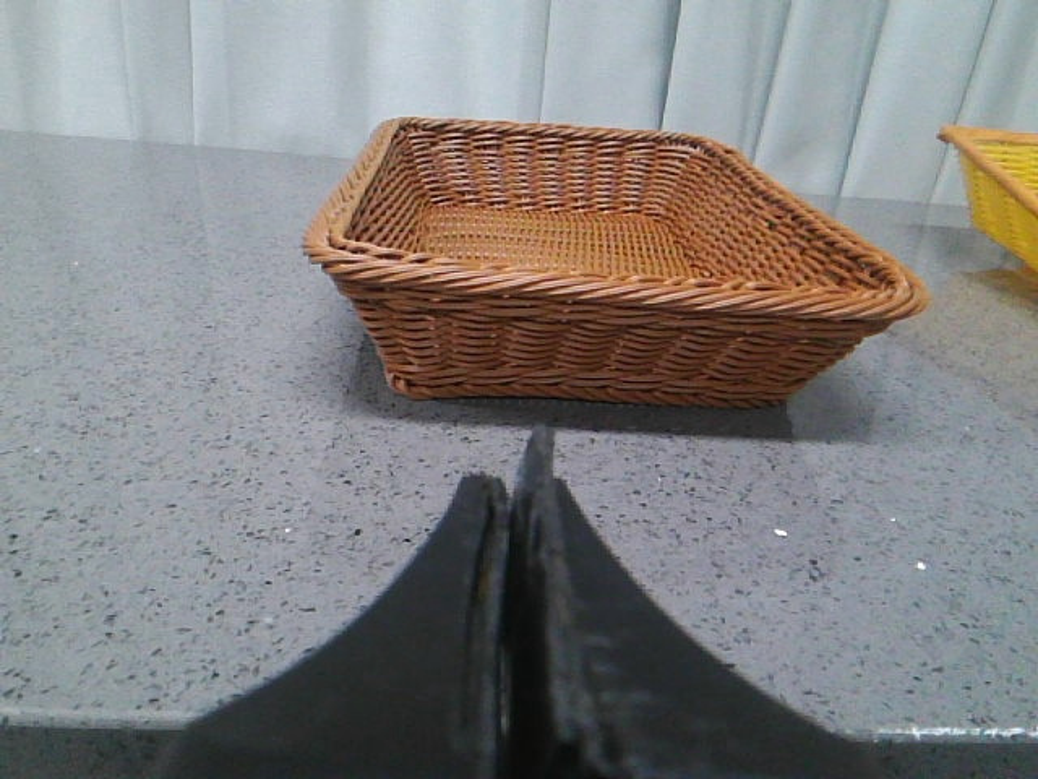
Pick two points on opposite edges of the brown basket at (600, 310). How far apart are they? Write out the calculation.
True size ≈ 23.6 cm
Edges: (306, 255), (911, 271)
Size in the image = sqrt((911 - 306)^2 + (271 - 255)^2) = 605 px
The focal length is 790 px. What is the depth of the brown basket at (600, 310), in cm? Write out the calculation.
Distance = focal length * true size / size in the image = 790 * 23.6 / 605 = 30.8 cm
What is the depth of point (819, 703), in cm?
20.0
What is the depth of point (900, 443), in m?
0.329
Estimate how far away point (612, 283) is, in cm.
27.9
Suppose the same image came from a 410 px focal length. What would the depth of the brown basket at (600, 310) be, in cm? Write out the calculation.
Distance = focal length * true size / size in the image = 410 * 23.6 / 605 = 16.0 cm
